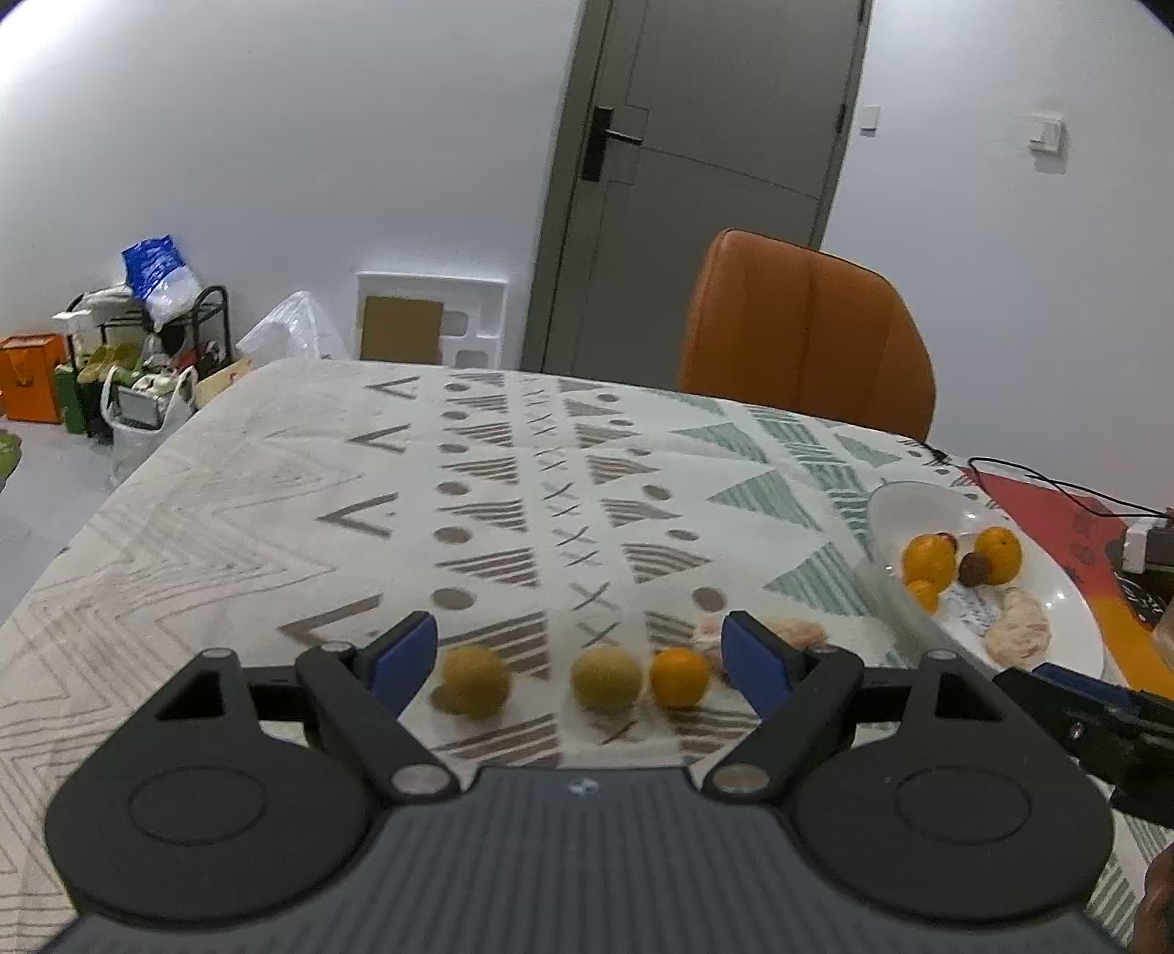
Does hugging the right side of the frame give less or more clearance from the white plate seen at (907,508) than hugging the left side?
Answer:
less
Is the white plate seen at (907,508) more or less of a hazard to an arm working on the left side of the view than to one on the right?
Answer:
less
